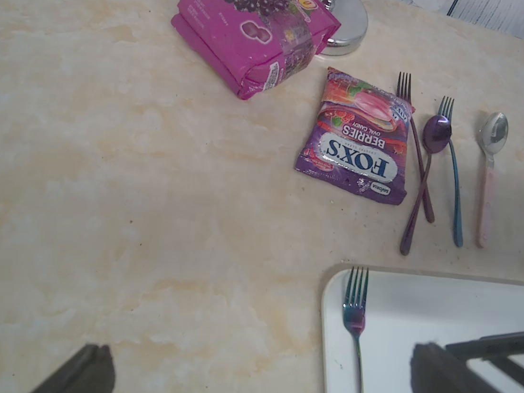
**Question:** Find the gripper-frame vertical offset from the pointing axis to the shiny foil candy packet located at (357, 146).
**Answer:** 0.06 m down

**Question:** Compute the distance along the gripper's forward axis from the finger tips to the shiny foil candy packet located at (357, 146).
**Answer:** about 0.27 m

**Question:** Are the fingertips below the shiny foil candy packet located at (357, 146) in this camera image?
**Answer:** yes

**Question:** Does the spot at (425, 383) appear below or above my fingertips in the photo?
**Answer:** below

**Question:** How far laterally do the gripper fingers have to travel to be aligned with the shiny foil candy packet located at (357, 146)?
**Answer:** 0.13 m right

